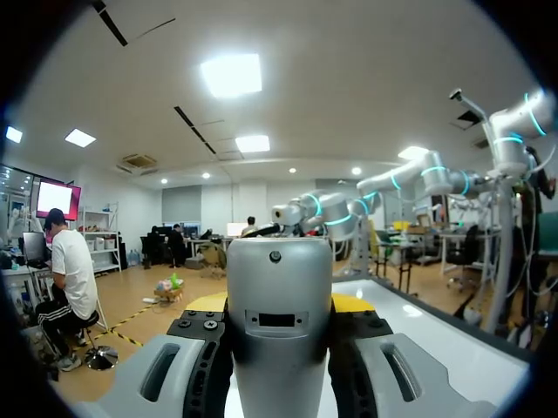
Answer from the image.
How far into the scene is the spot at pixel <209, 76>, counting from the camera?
about 138.8 cm
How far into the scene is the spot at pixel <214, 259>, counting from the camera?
about 352.5 cm
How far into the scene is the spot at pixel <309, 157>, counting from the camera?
about 405.3 cm
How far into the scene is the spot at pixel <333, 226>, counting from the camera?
about 65.8 cm
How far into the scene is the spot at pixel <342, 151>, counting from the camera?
about 374.6 cm
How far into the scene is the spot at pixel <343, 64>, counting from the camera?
about 137.7 cm
